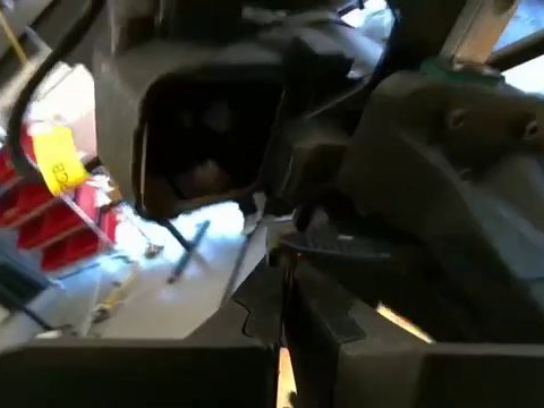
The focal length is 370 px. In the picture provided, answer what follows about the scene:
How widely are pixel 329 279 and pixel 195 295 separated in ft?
9.326

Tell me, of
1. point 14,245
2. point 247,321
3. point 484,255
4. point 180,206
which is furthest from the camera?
point 14,245

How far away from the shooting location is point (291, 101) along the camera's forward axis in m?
0.117

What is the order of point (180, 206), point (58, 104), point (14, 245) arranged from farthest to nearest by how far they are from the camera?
point (14, 245) > point (58, 104) > point (180, 206)

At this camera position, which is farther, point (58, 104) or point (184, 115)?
point (58, 104)

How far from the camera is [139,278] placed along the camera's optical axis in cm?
361.2

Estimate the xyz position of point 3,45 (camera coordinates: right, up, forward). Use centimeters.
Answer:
(-262.1, 154.7, 340.7)

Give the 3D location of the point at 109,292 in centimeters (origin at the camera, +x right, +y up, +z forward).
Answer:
(-169.3, -92.6, 369.1)

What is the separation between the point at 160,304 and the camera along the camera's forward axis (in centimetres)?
295.6

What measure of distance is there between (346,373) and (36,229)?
4.687 m

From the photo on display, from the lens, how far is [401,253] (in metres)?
0.113

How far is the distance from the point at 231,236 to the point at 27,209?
7.559ft

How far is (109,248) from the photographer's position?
3.951 meters

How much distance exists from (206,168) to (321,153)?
0.037 m

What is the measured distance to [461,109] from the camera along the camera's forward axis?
0.342 feet

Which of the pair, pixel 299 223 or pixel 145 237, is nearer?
pixel 299 223

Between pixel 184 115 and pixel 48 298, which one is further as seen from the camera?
pixel 48 298

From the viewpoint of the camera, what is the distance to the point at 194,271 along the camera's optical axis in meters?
3.109

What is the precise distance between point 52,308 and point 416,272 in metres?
4.862

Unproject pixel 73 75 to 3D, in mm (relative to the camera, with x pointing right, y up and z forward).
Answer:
(-2005, 1296, 3565)

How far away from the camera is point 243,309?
0.069 meters

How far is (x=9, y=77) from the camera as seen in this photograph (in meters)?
3.562
